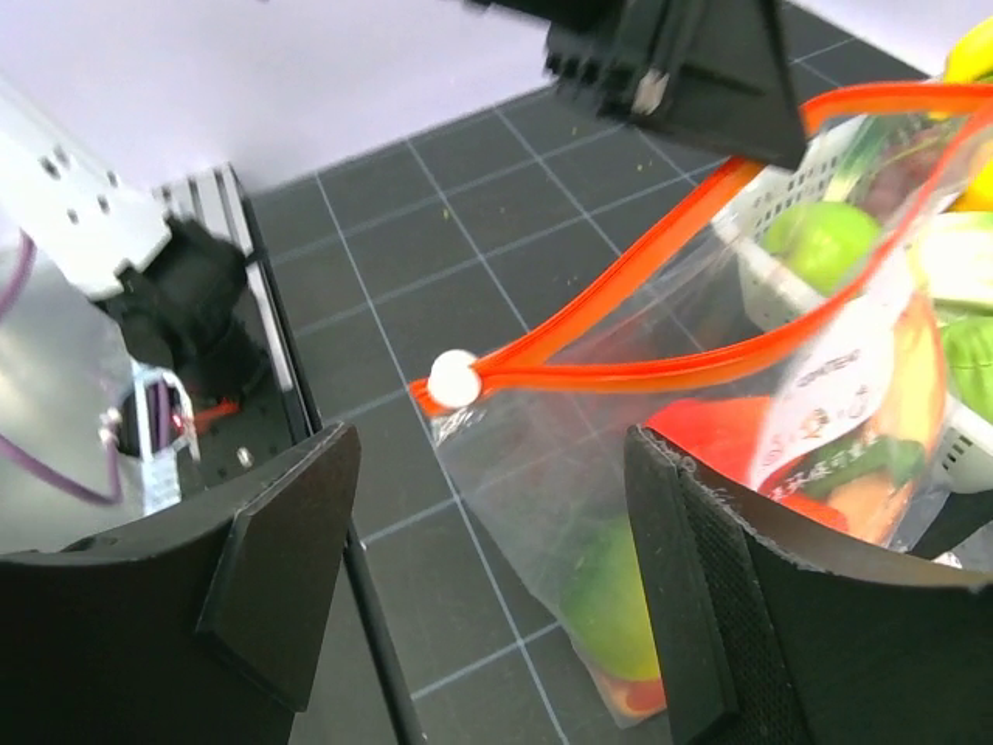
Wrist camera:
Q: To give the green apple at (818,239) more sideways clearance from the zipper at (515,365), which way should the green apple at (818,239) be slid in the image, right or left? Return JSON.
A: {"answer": "right"}
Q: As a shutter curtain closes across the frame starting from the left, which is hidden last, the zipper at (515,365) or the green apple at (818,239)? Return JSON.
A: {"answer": "the green apple"}
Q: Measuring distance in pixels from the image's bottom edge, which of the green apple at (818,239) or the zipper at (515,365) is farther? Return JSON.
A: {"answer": "the green apple"}
